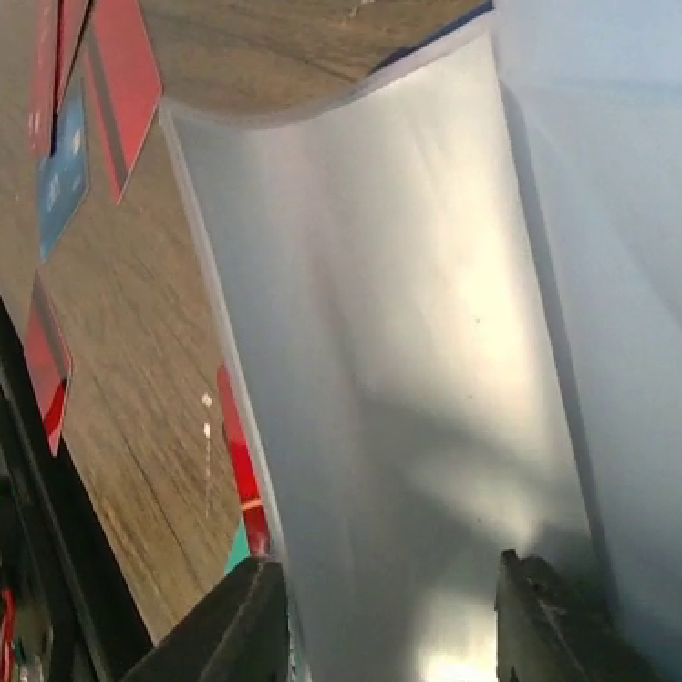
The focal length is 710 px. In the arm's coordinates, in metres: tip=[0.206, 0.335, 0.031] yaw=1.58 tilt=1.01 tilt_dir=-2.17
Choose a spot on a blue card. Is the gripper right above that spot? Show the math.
Blue card: at (62, 174)
Going straight down, the gripper lands at: (482, 580)
Error right in the image ≈ -0.261 m
Error up in the image ≈ 0.125 m
Image right, in the arm's axes = (cos(yaw), sin(yaw)) = (cos(1.58), sin(1.58)) = (-0.009, 1.000)
Image up, in the arm's axes = (-sin(yaw), cos(yaw)) = (-1.000, -0.009)
Move = error right × image right + error up × image up = -0.261 × (-0.009, 1.000) + 0.125 × (-1.000, -0.009) = (-0.123, -0.262) m
Target = tip + move = (0.206, 0.335) + (-0.123, -0.262) = (0.083, 0.073) m
Length of the move = √((-0.123)² + (-0.262)²) = 0.289 m
Lined up (within 0.02 m)? 0.289 ≥ 0.02, so no
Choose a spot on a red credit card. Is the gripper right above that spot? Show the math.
Red credit card: at (123, 77)
Going straight down, the gripper lands at: (482, 580)
Error right in the image ≈ -0.174 m
Error up in the image ≈ 0.139 m
Image right, in the arm's axes = (cos(yaw), sin(yaw)) = (cos(1.58), sin(1.58)) = (-0.009, 1.000)
Image up, in the arm's axes = (-sin(yaw), cos(yaw)) = (-1.000, -0.009)
Move = error right × image right + error up × image up = -0.174 × (-0.009, 1.000) + 0.139 × (-1.000, -0.009) = (-0.137, -0.175) m
Target = tip + move = (0.206, 0.335) + (-0.137, -0.175) = (0.069, 0.160) m
Length of the move = √((-0.137)² + (-0.175)²) = 0.222 m
Lined up (within 0.02 m)? 0.222 ≥ 0.02, so no
